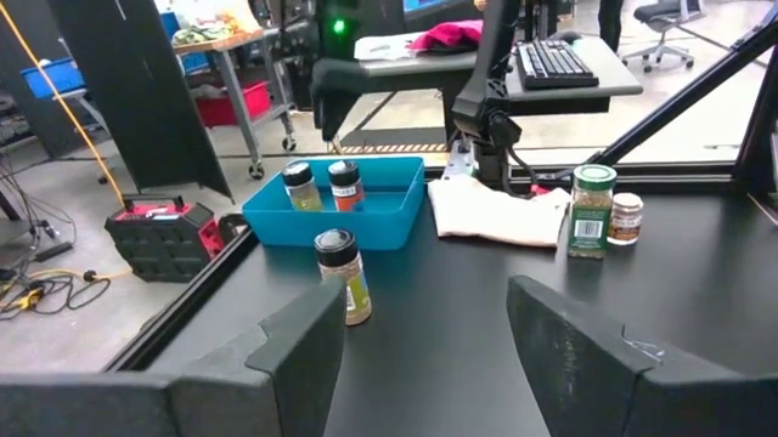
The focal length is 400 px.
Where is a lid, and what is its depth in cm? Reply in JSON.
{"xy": [333, 242], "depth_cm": 40.4}
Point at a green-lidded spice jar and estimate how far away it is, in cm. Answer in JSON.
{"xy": [596, 176], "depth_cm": 44.4}
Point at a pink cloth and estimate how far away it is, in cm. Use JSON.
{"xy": [446, 34], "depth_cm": 94.5}
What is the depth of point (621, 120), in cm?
286.0
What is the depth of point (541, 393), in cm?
8.6
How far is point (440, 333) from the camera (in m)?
0.42
